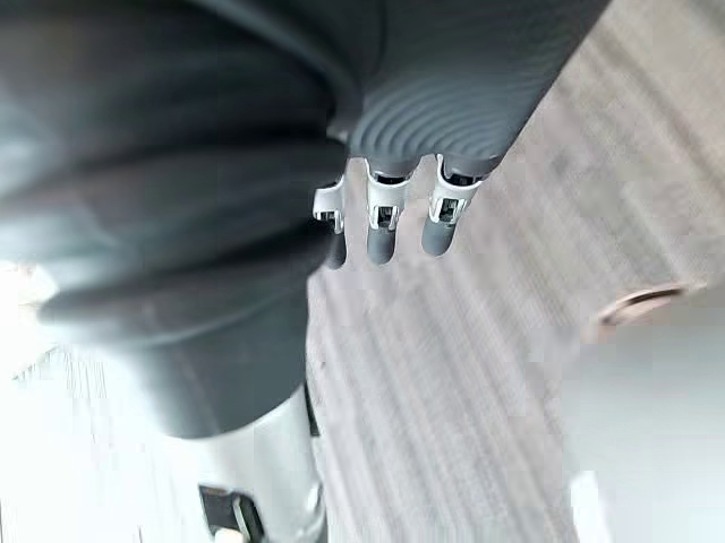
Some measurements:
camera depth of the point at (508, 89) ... 73 mm
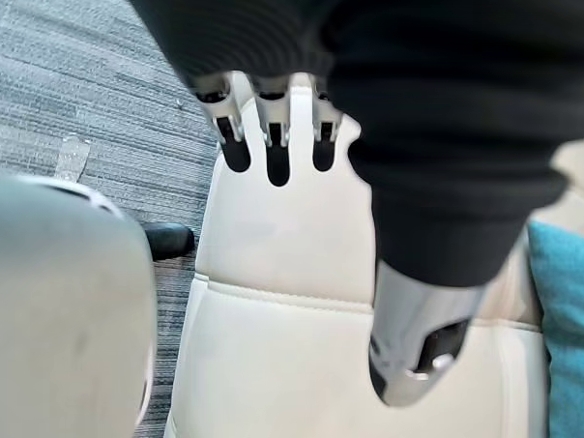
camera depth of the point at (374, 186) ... 63 mm
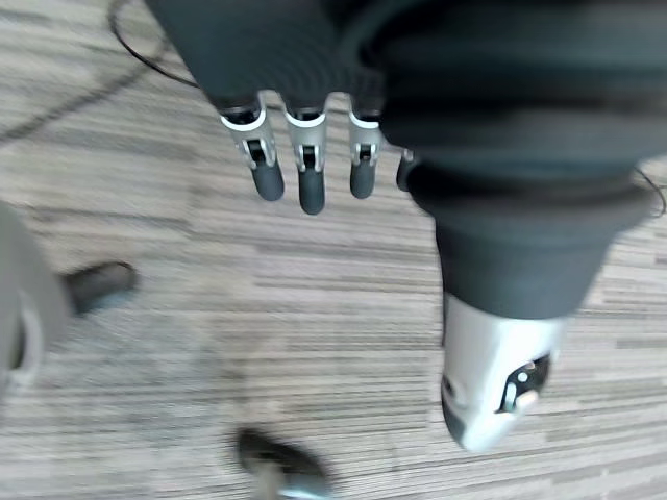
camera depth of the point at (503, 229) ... 59 mm
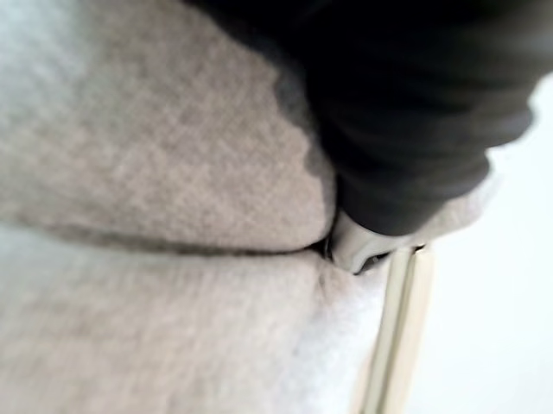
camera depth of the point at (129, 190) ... 52 mm
